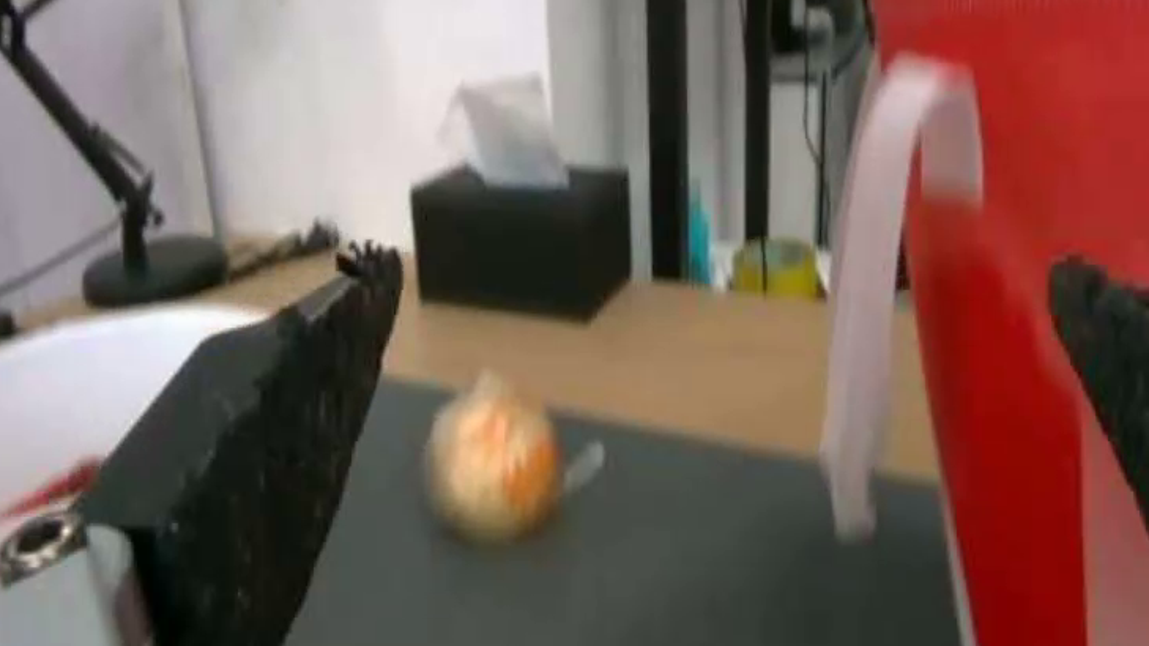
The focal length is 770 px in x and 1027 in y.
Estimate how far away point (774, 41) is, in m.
2.13
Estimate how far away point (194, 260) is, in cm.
89.6
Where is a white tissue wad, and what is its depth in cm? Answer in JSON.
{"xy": [498, 129], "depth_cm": 78.0}
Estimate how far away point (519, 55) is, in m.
0.88
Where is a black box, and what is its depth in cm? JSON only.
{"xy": [498, 248], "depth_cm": 78.8}
